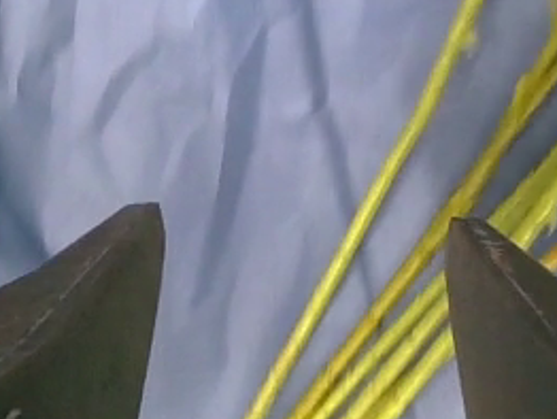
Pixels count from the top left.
farther of the surface at x=502, y=101 and the surface at x=183, y=315: the surface at x=183, y=315
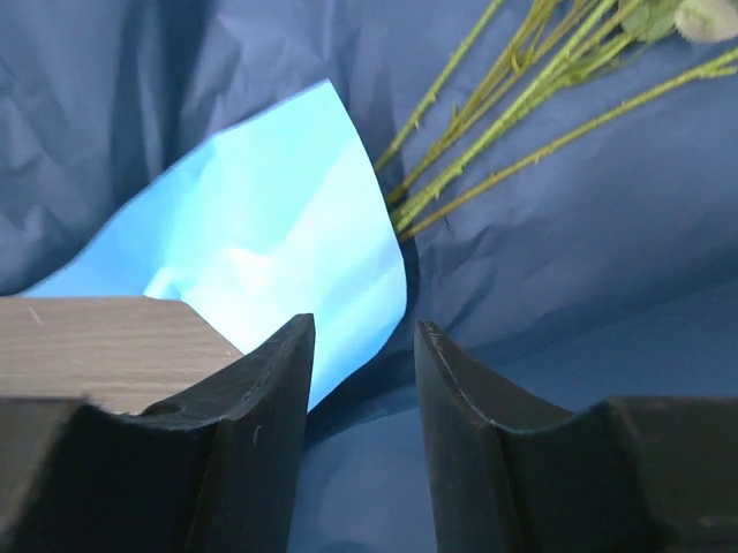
farther of the surface at x=104, y=40 and the surface at x=253, y=271: the surface at x=253, y=271
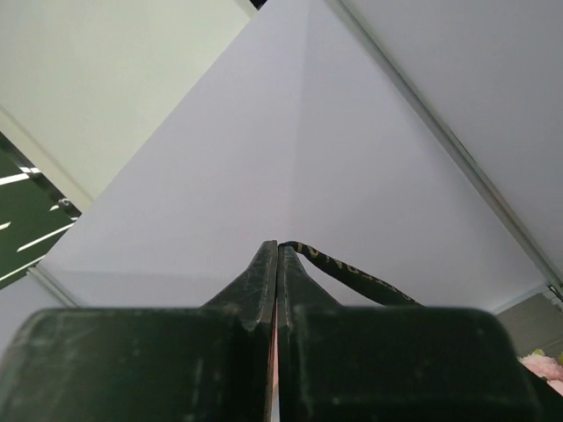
farther of the surface at x=332, y=47 and the surface at x=239, y=304: the surface at x=332, y=47
